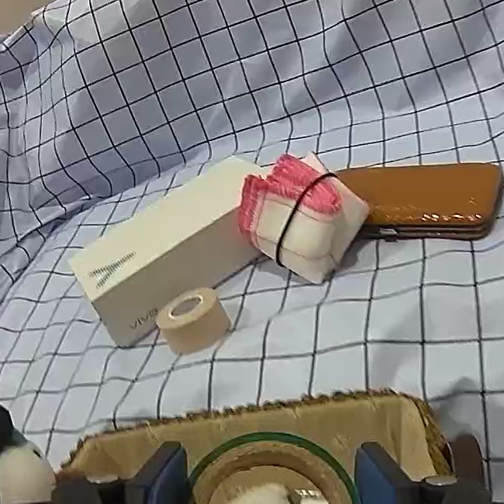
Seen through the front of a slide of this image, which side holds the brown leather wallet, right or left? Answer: right
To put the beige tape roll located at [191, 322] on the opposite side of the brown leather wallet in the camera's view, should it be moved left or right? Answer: right
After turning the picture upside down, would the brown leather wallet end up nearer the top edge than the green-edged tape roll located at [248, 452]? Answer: no
